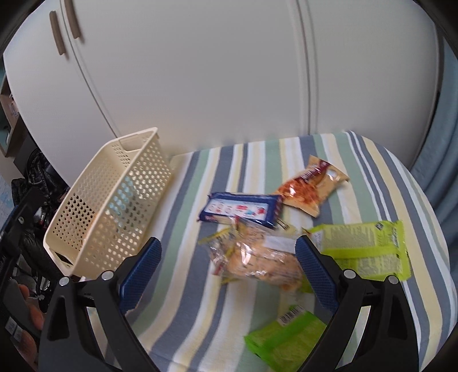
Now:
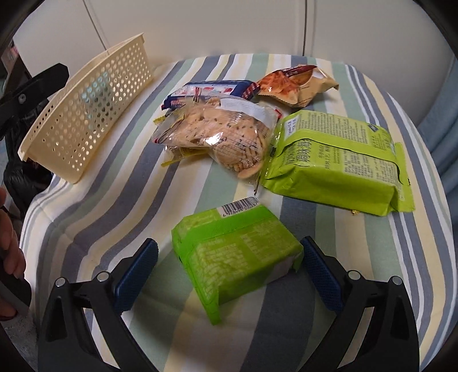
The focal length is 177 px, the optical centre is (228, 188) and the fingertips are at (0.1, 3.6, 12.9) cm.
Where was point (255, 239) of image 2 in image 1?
[306, 335]
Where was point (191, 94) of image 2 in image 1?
[226, 214]
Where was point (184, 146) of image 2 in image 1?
[240, 276]
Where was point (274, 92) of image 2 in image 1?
[297, 200]
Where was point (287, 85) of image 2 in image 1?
[308, 194]
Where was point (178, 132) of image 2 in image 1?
[234, 268]
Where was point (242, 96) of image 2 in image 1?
[274, 218]
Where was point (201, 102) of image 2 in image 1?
[243, 231]
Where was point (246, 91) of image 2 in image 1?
[276, 208]
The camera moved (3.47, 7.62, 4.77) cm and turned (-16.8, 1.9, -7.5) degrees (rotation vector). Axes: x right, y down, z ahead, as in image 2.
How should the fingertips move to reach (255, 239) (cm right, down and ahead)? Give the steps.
Match in image 1: (306, 335)
Lens distortion: too large to triangulate
Estimated depth ≈ 9.5 cm
Right of the camera = (x - centre x) * depth / focal length = (255 - 228) * 9.5 / 177 = 1.4 cm
Down from the camera = (y - centre y) * depth / focal length = (239 - 188) * 9.5 / 177 = 2.7 cm
Offset = (right, down, depth) - fingertips = (1.4, 2.7, 9.5) - (0.1, 3.6, 12.9) = (1.3, -0.9, -3.4) cm
Would the fingertips close on that exact spot? maybe
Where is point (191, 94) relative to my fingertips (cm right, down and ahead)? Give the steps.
Match in image 1: (226, 214)
Lens distortion: too large to triangulate
Estimated depth ≈ 18.7 cm
Right of the camera ≈ -4.4 cm
Down from the camera ≈ -11.2 cm
Offset = (right, down, depth) - fingertips = (-4.4, -11.2, 18.7) - (0.1, 3.6, 12.9) = (-4.5, -14.8, 5.8) cm
Would the fingertips close on that exact spot? no
